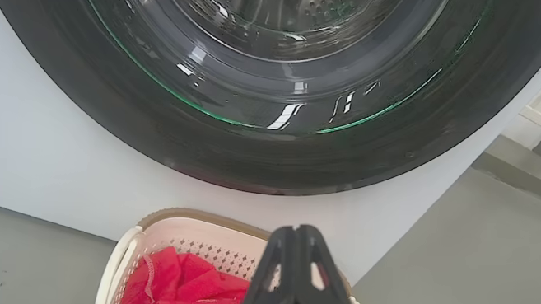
Estimate how far from the lens the spot at (295, 177) is. Give it in inches. 17.6
Depth to the spot at (419, 156), please. Give it in inches. 16.6
I need to know: is the spot at (415, 48) over 21 in from the camera? Return a boolean. false
